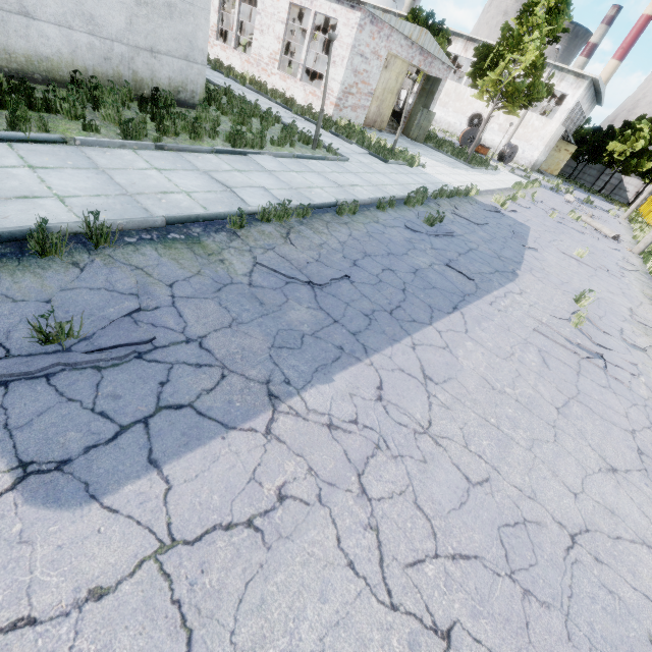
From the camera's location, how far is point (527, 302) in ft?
25.0

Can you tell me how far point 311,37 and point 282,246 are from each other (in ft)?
62.7

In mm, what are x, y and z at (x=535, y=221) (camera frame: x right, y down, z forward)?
(10190, -5082, 15867)

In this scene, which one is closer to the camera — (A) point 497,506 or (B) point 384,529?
(B) point 384,529

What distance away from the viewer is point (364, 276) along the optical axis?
5.96m

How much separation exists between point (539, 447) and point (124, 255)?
5.84m

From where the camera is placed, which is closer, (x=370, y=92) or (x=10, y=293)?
(x=10, y=293)

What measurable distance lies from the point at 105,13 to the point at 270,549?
1210 cm

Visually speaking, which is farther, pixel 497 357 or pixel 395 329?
pixel 497 357

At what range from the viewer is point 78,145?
6219 millimetres

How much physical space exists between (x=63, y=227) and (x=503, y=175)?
31556 millimetres

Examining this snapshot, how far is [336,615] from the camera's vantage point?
220 centimetres

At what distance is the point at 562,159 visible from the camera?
44406mm

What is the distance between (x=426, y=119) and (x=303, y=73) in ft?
30.6

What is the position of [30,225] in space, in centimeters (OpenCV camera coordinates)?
(-354, -120, 390)

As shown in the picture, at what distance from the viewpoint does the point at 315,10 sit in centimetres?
1739

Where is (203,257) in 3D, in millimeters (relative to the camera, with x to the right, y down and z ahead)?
(-1809, -1013, 4805)

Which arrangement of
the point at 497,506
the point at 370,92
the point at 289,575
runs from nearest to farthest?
the point at 289,575
the point at 497,506
the point at 370,92

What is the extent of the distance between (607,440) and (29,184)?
9.11 metres

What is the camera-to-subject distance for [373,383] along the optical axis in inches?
156

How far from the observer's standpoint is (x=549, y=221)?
1723 centimetres

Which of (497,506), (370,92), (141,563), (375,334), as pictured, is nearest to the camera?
(141,563)

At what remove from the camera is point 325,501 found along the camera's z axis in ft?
9.00
